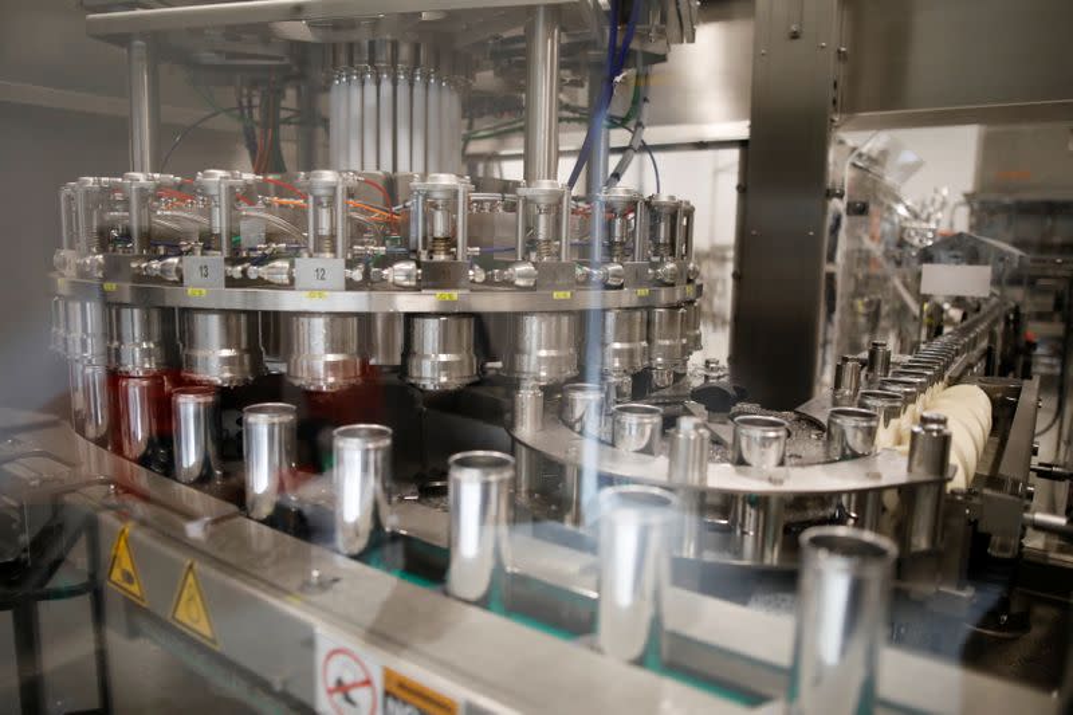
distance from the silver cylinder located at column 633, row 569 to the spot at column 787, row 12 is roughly 1.4 metres
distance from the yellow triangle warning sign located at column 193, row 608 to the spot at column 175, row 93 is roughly 1.3 metres
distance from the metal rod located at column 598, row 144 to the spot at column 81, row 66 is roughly 1.0 metres
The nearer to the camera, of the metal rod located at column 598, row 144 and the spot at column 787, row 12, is the metal rod located at column 598, row 144.
